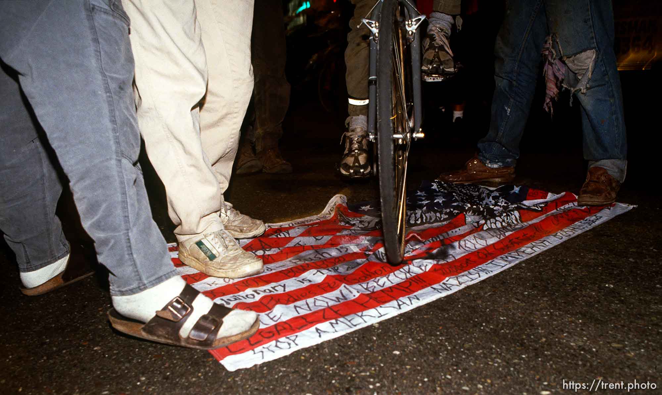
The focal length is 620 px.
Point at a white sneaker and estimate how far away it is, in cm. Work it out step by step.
Position in the image: (218, 256)
Edges: (178, 246), (262, 267)
Span in pixels = √((262 − 178)² + (267 − 246)²) = 87 px
True span ≈ 20.0 cm
Depth = focal length × true span ÷ span in pixels = 620 × 20.0 ÷ 87 = 142.5 cm
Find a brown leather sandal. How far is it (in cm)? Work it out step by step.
Position in the image: (176, 320)
Edges: (108, 317), (257, 328)
Span in pixels = √((257 − 108)² + (328 − 317)²) = 149 px
True span ≈ 27.8 cm
Depth = focal length × true span ÷ span in pixels = 620 × 27.8 ÷ 149 = 115.7 cm
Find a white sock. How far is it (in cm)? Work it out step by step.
Position in the image: (166, 294)
Edges: (112, 297), (253, 320)
Span in pixels = √((253 − 112)² + (320 − 297)²) = 143 px
True span ≈ 26.5 cm
Depth = focal length × true span ÷ span in pixels = 620 × 26.5 ÷ 143 = 114.9 cm
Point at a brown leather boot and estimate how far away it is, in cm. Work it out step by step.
Position in the image: (479, 173)
Edges: (437, 177), (514, 173)
Span in pixels = √((514 − 437)² + (177 − 173)²) = 77 px
True span ≈ 27.2 cm
Depth = focal length × true span ÷ span in pixels = 620 × 27.2 ÷ 77 = 219.0 cm
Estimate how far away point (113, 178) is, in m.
1.073
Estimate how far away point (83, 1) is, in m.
1.039
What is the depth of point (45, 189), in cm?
136.6
